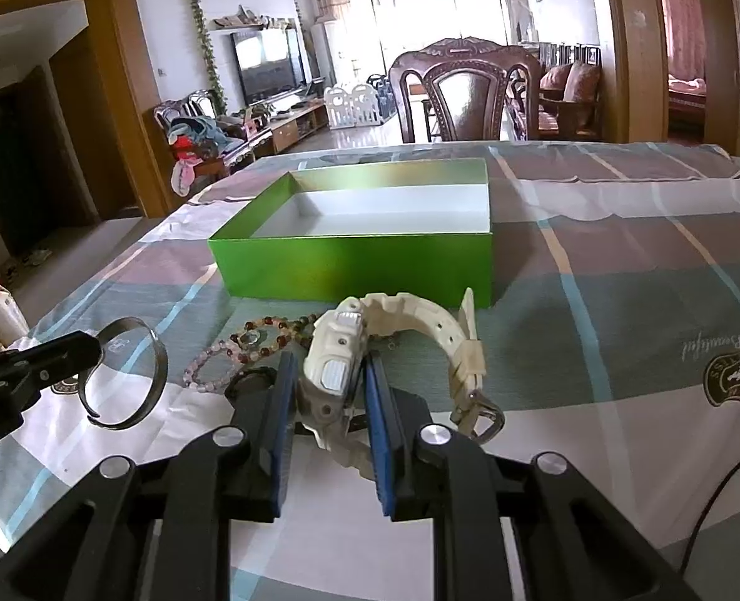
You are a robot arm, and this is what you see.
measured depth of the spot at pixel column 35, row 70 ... 2.4 m.
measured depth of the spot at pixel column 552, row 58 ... 3.1 m.
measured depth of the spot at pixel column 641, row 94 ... 1.5 m.
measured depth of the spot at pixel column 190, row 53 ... 3.0 m.
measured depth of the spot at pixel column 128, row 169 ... 2.9 m.
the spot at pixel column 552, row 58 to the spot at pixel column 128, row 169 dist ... 4.4 m.
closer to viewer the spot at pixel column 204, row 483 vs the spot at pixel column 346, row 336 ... The spot at pixel column 204, row 483.
